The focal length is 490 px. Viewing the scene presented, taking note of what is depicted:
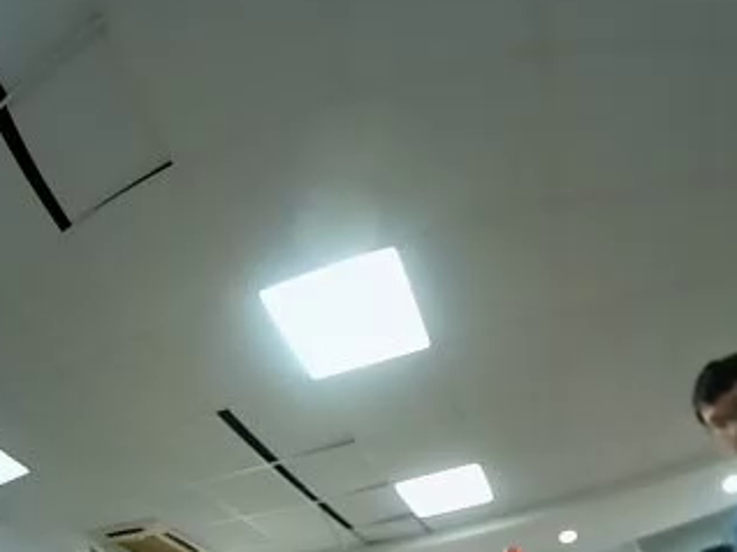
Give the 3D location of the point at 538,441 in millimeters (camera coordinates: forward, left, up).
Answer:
(2853, -1068, -1049)

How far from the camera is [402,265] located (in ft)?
6.32

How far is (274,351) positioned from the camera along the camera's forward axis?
2.21 m

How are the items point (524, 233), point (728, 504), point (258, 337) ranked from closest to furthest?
point (524, 233)
point (258, 337)
point (728, 504)

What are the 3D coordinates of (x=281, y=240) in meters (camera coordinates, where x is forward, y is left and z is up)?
(1.846, 0.331, 0.143)

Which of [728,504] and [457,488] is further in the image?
[728,504]

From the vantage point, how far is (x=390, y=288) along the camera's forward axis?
198.7cm

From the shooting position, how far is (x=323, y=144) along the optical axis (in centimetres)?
161.1

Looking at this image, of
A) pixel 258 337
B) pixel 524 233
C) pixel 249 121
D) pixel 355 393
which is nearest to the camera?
pixel 249 121

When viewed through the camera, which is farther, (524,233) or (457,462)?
(457,462)

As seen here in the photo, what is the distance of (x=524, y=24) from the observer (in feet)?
4.36

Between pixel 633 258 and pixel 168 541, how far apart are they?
12.937ft

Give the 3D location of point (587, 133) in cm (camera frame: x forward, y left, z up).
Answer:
(157.5, -72.7, 53.8)

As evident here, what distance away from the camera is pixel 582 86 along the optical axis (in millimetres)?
1460

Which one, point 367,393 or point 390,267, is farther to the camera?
point 367,393

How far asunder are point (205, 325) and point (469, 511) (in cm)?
261.1

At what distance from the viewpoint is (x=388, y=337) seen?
215.7 centimetres

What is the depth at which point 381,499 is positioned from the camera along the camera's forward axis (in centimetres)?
319.5

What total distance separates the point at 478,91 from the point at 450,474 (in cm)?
243.6

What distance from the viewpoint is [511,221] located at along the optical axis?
182.7 cm

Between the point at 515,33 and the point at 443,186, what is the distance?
1.979ft

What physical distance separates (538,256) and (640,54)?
3.034ft

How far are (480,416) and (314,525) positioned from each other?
1.72m
